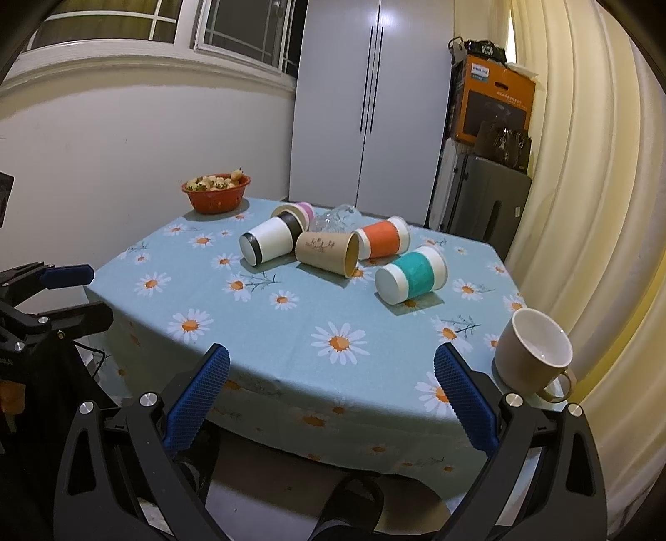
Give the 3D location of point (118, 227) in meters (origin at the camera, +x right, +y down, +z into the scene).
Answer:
(-0.659, -0.153, 0.582)

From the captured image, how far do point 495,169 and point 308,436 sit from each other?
1.263 meters

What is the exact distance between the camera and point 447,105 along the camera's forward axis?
48.23 inches

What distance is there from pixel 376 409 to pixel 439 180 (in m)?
1.607

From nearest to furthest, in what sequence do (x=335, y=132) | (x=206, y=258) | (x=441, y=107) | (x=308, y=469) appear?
1. (x=206, y=258)
2. (x=308, y=469)
3. (x=441, y=107)
4. (x=335, y=132)

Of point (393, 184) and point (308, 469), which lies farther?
point (393, 184)

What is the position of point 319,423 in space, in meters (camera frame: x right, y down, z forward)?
(-0.012, 0.169, 0.262)

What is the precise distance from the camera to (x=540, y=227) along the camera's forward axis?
875 mm

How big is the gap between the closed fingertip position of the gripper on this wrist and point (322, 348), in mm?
156

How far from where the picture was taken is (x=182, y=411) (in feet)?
0.214

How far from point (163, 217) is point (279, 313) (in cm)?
76.6

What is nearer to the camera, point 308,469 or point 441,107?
point 308,469

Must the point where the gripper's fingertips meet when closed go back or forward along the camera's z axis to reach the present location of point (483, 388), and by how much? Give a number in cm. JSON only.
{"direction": "back", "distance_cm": 5.7}

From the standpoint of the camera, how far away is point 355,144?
1527 mm

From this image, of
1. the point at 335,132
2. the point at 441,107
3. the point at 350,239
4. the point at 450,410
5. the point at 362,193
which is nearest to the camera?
the point at 450,410

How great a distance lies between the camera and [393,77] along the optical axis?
1.214m

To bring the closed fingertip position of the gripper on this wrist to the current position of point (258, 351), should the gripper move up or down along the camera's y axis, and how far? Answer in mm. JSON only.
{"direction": "down", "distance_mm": 45}

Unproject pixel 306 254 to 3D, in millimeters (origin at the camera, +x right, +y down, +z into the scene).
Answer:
(-35, -36, 393)

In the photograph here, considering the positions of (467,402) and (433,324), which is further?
(433,324)

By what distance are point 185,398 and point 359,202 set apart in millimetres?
1785

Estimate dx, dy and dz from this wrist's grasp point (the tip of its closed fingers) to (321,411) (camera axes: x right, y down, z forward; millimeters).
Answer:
(-9, 105, 114)

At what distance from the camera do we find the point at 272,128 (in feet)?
4.460

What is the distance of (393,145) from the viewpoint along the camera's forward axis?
1468 mm

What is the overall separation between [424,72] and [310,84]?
75.4cm

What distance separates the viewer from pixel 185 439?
0.063 meters

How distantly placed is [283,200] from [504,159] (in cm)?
149.6

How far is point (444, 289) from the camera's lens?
0.402 metres
